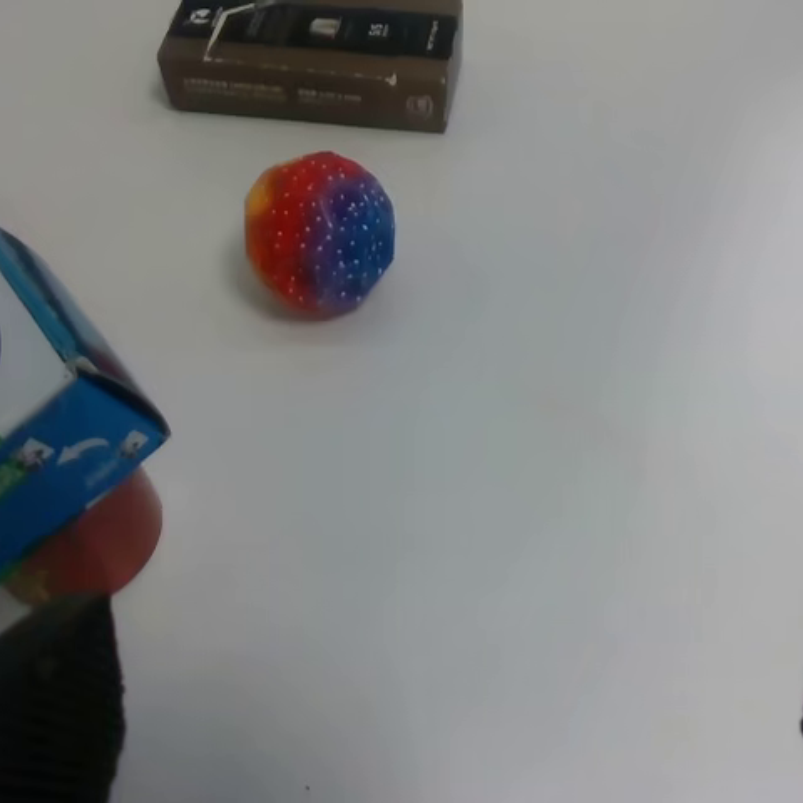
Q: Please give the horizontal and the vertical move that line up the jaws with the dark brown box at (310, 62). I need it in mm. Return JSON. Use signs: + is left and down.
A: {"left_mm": 60, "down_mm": -45}
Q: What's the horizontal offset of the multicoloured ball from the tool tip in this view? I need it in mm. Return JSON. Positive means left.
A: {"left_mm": 47}
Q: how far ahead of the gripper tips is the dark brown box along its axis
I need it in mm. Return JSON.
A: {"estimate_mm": 347}
